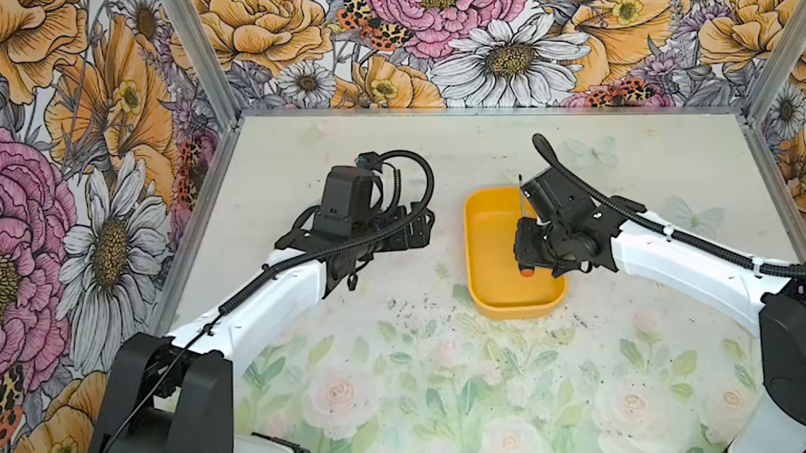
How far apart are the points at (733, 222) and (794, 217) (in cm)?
16.3
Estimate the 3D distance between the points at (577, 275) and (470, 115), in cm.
46.5
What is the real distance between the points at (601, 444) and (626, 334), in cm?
18.0
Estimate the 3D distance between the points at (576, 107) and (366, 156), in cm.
63.0
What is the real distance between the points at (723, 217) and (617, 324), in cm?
32.3
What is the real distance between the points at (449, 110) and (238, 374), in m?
0.896
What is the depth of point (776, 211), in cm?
108.8
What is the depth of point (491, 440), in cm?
81.2
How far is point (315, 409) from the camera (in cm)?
83.6
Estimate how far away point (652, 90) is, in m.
1.249
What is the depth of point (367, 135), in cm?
122.1
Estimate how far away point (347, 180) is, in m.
0.680
